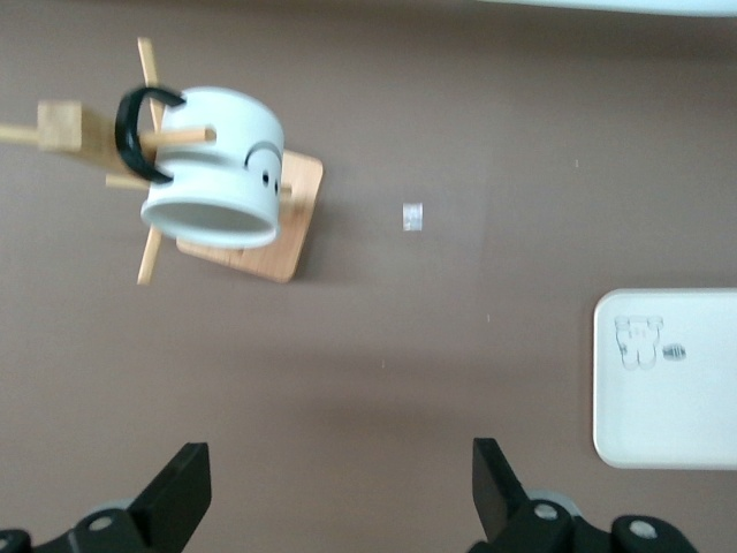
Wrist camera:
Prompt: Is the cup at 217,169 still farther away than 260 millimeters along the line the tool tip is pointing? Return a boolean.
Response: false

Prompt: State whether the cup at 217,169 appears left or right of the gripper.
Response: left

